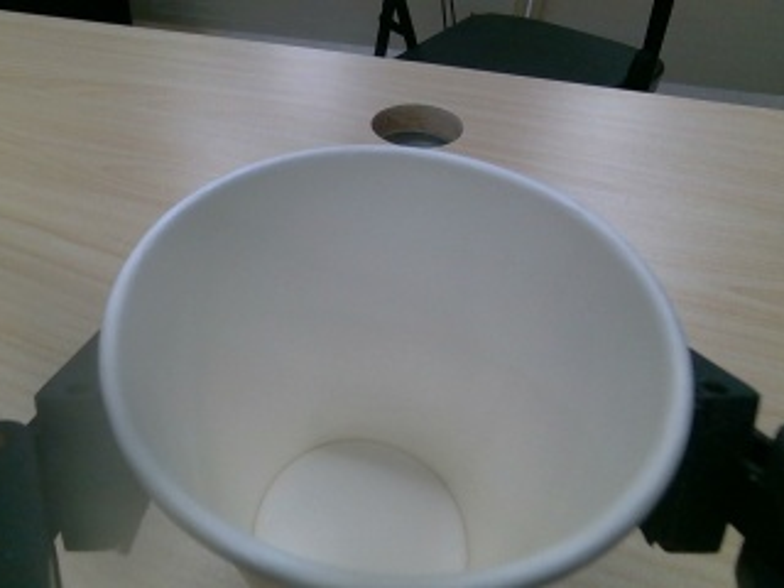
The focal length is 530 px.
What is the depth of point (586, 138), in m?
0.276
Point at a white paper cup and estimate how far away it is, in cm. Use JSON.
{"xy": [393, 368], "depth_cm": 11.0}
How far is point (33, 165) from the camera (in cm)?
26.8
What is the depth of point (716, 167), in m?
0.254
